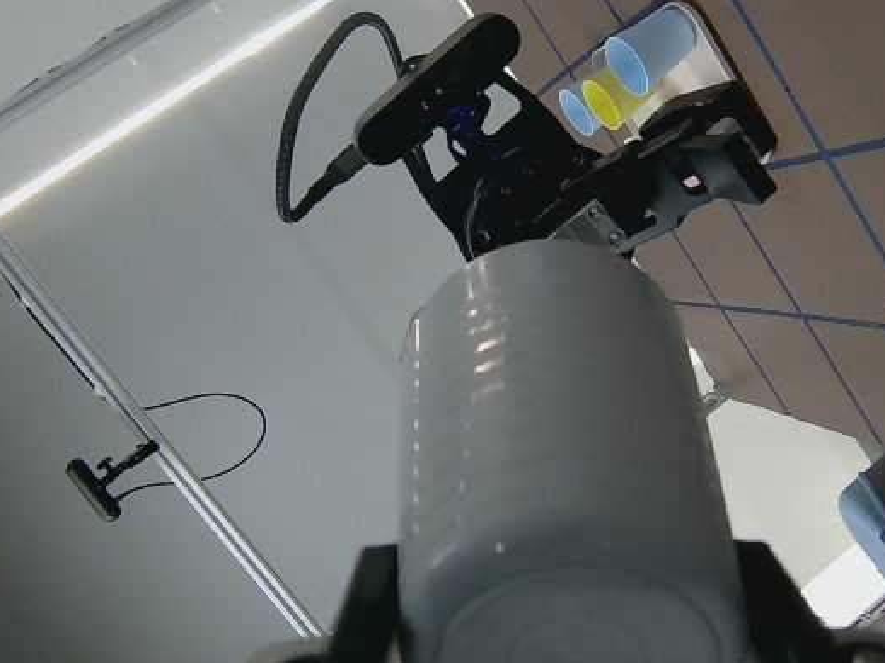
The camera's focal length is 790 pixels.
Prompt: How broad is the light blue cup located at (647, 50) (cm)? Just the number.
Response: 6.6

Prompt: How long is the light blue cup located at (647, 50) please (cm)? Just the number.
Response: 10.4

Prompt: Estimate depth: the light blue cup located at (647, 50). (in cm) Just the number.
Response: 89.3

